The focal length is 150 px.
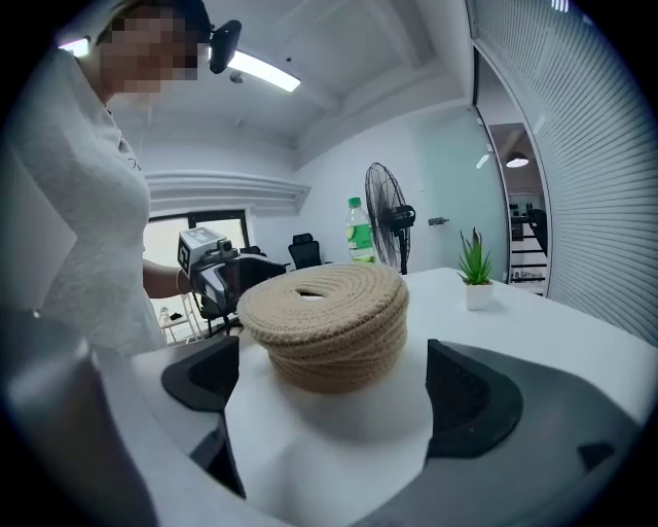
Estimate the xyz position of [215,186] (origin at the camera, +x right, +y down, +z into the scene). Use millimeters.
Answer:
(-1627, -1109, 1802)

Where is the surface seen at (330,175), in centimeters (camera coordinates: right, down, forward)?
(2.6, -151.5, 244.5)

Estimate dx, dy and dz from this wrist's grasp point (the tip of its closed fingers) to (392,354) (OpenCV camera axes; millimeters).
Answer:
(71, 38, 31)

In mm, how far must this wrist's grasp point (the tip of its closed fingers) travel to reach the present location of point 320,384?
72

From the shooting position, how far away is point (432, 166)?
147.0 cm

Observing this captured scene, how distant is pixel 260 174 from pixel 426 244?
9.403ft

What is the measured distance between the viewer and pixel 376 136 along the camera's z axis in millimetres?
1796

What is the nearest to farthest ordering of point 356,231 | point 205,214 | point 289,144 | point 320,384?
point 320,384 → point 356,231 → point 205,214 → point 289,144

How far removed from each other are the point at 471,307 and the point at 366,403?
24.0cm

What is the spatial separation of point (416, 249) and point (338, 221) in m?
1.30

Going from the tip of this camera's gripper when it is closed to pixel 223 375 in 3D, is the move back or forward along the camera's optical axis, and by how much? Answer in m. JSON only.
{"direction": "back", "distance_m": 0.027}

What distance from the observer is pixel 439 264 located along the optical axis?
5.466 ft

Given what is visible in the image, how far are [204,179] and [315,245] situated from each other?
192.5 cm

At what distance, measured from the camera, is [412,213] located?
0.97 m

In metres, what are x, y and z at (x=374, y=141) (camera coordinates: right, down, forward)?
(0.652, -1.749, 1.833)

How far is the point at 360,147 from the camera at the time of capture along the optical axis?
199.2 centimetres

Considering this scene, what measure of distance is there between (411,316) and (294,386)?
21.6cm

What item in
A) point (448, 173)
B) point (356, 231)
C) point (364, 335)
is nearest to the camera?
point (364, 335)

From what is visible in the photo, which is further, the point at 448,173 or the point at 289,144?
the point at 289,144

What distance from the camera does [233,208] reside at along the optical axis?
7.677ft

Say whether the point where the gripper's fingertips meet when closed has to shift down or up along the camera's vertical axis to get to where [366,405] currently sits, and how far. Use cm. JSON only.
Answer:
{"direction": "down", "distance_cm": 7.8}

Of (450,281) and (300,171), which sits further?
(300,171)

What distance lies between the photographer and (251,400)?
12.7cm

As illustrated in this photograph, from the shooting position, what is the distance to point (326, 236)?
9.106 feet

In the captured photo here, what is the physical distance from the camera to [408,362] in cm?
15.3

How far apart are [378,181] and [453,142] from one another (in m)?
1.38

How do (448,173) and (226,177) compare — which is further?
(226,177)
